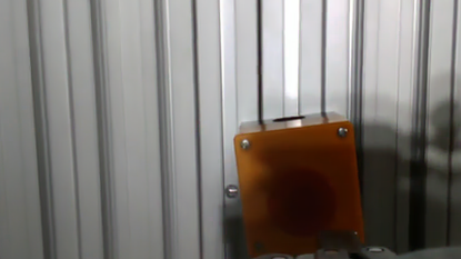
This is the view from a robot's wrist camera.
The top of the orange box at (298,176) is 6.8 cm above the table.
